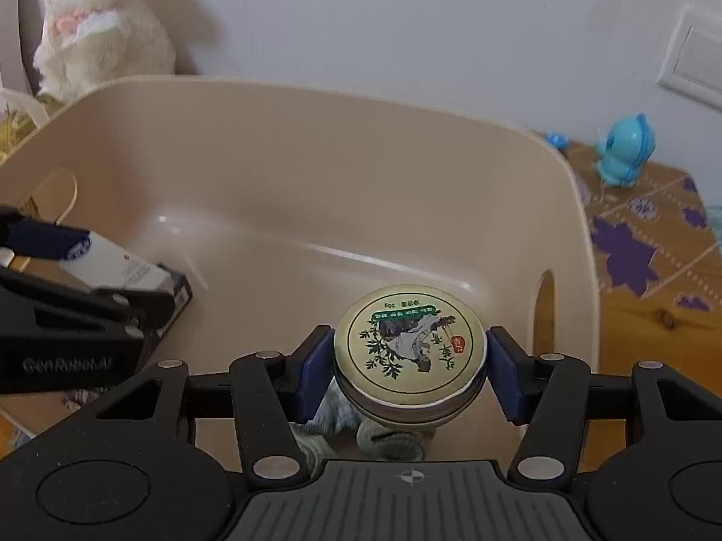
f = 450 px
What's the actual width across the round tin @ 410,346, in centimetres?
4.4 centimetres
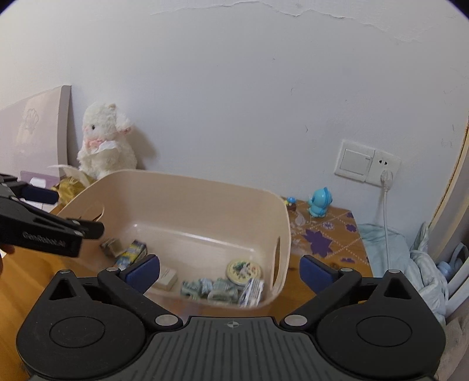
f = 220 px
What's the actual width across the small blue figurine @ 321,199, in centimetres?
4.2 centimetres
